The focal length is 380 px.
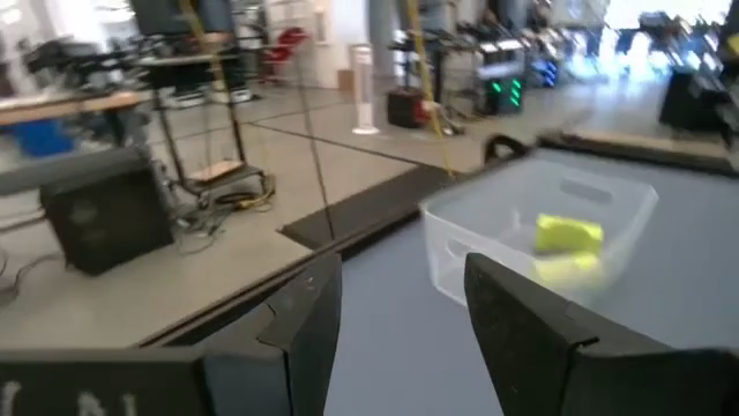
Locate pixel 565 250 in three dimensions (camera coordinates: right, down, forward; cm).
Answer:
(20.5, 4.1, 39.7)

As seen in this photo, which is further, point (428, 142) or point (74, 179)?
point (428, 142)

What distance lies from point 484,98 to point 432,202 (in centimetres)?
471.9

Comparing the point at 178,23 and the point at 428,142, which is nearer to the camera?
the point at 178,23

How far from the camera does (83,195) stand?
1.846m

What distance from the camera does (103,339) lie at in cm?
153.2

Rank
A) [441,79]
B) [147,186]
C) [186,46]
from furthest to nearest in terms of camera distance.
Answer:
[441,79], [186,46], [147,186]

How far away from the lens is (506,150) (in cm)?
72.0

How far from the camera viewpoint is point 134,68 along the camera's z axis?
236.3 centimetres

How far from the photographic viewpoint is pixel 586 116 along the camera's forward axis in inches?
166.38

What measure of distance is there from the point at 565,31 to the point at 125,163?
17.138 feet

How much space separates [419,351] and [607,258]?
178 millimetres

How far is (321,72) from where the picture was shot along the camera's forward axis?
5.632 metres

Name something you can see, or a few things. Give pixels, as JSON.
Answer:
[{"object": "clear tray", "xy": [543, 225]}]

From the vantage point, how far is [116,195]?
1.959 m

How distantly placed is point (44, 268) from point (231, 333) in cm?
271.6

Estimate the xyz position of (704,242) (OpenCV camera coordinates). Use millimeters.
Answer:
(361, 33, 402)

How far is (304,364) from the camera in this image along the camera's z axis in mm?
68
